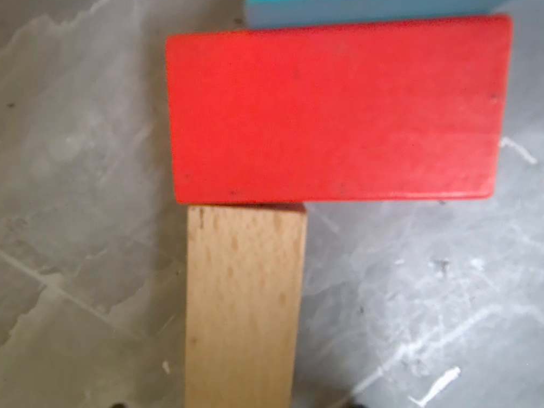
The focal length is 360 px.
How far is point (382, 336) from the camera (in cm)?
9.0
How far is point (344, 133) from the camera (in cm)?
6.7
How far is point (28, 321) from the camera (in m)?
0.100
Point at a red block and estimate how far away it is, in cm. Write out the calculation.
Pixel: (338, 112)
Edge pixels: (170, 125), (503, 105)
Span in the image = sqrt((503 - 170)^2 + (125 - 105)^2) = 334 px
Actual span ≈ 5.9 cm
Distance from the camera = focal length * actual span / span in the image = 360 * 5.9 / 334 = 6.4 cm
